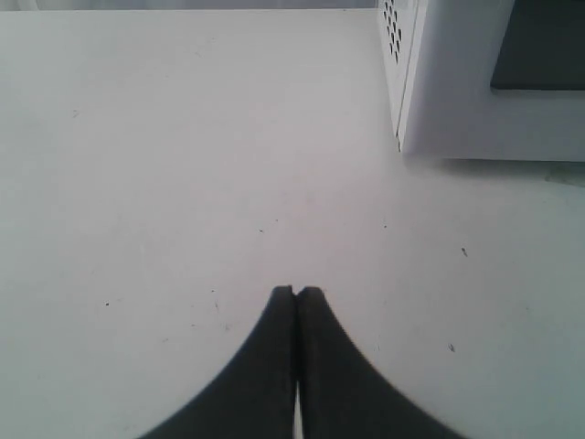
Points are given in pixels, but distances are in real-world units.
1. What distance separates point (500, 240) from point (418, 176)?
Roughly 8.6 cm
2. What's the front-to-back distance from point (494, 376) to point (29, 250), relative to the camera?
Roughly 7.7 cm
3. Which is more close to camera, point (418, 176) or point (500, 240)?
Point (500, 240)
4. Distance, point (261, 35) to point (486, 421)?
Roughly 53.7 cm
